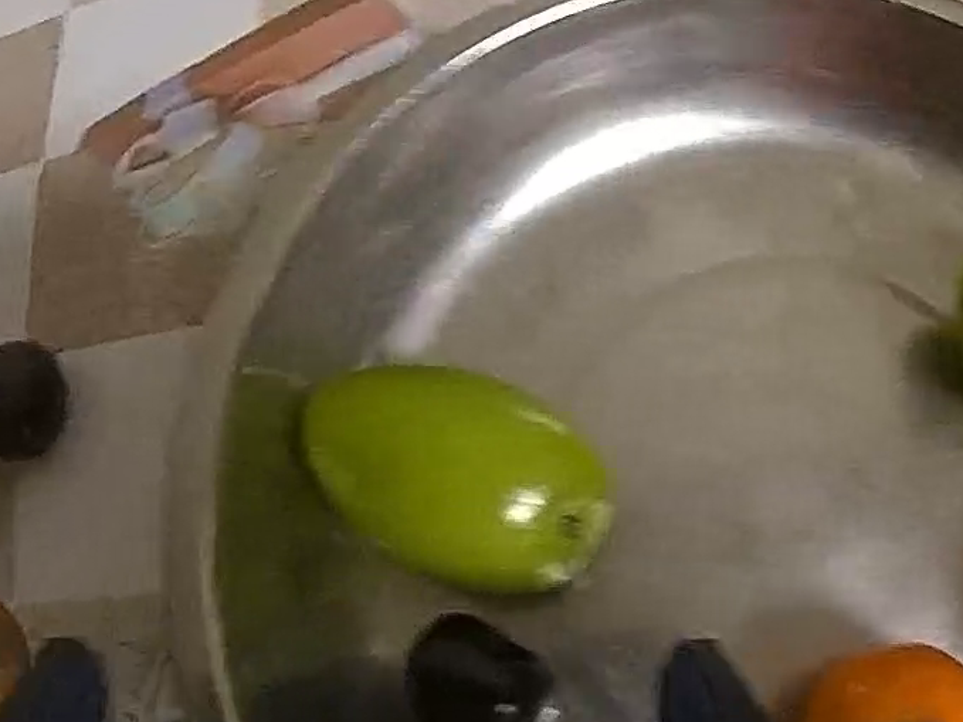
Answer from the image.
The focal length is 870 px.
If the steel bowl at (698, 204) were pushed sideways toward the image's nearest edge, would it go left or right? Right
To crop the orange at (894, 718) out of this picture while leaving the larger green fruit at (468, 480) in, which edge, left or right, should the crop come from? Right
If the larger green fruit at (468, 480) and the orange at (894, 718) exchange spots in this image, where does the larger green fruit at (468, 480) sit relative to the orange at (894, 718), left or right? Right
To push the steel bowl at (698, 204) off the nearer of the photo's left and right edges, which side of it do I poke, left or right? Left
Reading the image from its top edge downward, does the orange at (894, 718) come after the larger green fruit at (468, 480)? Yes
